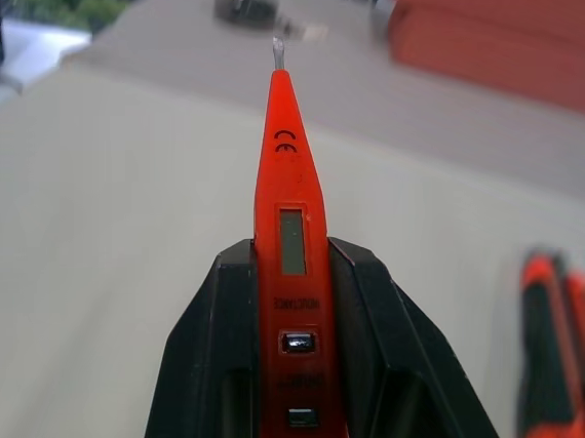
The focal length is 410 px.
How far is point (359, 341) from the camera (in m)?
0.065
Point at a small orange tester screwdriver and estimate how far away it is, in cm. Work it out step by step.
Pixel: (286, 261)
Opposite edges: (256, 251), (327, 249)
Size in the image = √((327 - 256)² + (251 - 249)²) = 71 px
Actual size ≈ 1.5 cm
Depth = focal length × actual size / size in the image = 410 × 1.5 / 71 = 8.7 cm
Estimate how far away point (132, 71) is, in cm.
26.9
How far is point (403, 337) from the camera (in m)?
0.062
